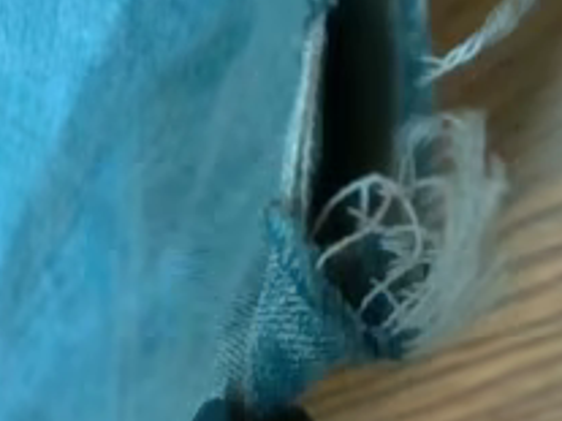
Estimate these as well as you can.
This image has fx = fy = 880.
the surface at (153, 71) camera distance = 25.3 cm
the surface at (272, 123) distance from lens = 24.3 cm
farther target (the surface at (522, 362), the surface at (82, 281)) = The surface at (82, 281)
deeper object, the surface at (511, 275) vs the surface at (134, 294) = The surface at (134, 294)
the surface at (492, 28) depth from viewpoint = 20.7 cm
